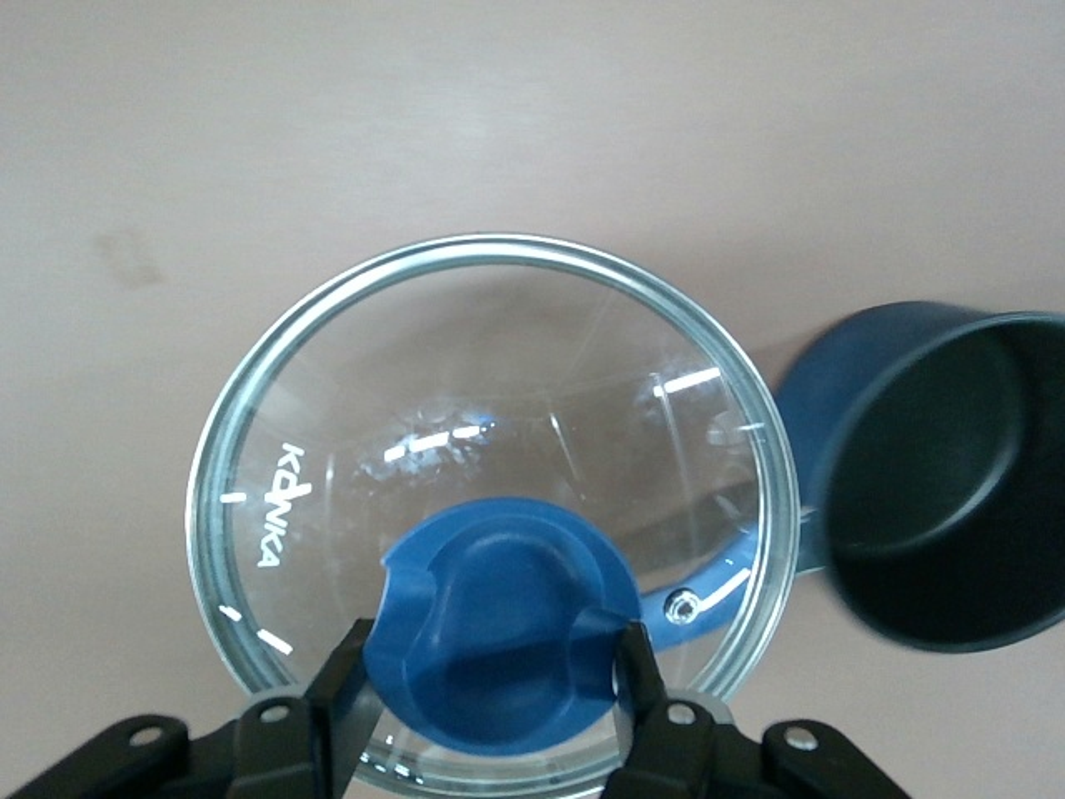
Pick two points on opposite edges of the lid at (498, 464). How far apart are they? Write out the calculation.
Real size ≈ 17.1 cm
Endpoints: (194, 459), (792, 469)
Apparent size = √((792 - 194)² + (469 - 459)²) = 598 px
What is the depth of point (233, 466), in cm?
18.1
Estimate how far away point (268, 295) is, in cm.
33.2
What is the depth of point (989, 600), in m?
0.33
